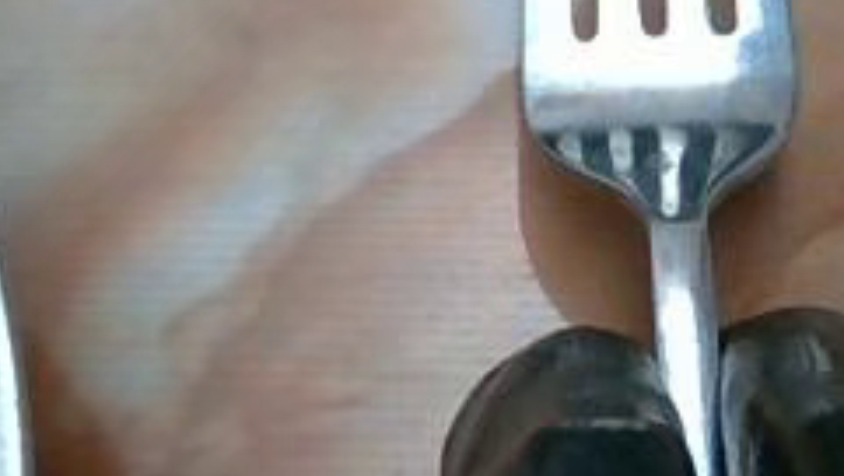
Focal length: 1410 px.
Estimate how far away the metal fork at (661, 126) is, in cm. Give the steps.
True size ≈ 2.4 cm
Edges: (530, 126), (789, 126)
Size in pixels = 789 - 530 = 259 px
Distance from the camera = focal length × true size / size in pixels = 1410 × 2.4 / 259 = 13.1 cm
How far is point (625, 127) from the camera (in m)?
0.130
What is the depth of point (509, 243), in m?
0.120
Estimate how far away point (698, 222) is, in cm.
12.7
